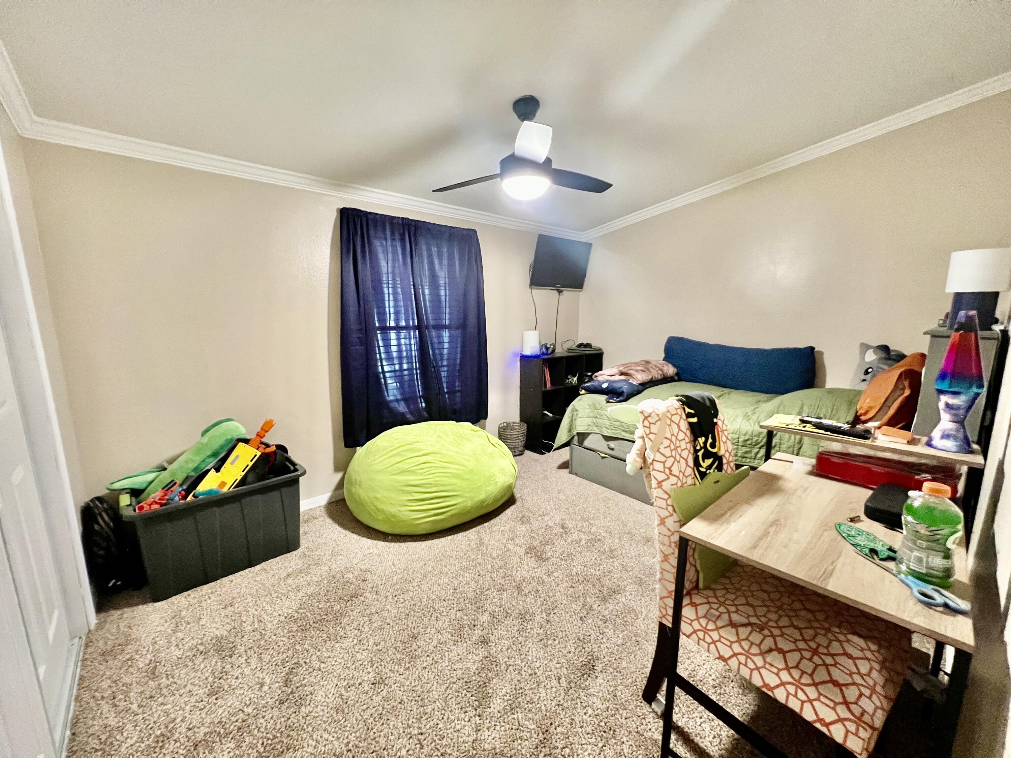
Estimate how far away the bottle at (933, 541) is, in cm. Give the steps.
Edges: (940, 483), (920, 580)
Physical size ≈ 20.3 cm
Apparent size = √((940 − 920)² + (580 − 483)²) = 99 px
Focal length ≈ 380 px
Distance = focal length × physical size / apparent size = 380 × 20.3 / 99 = 77.9 cm
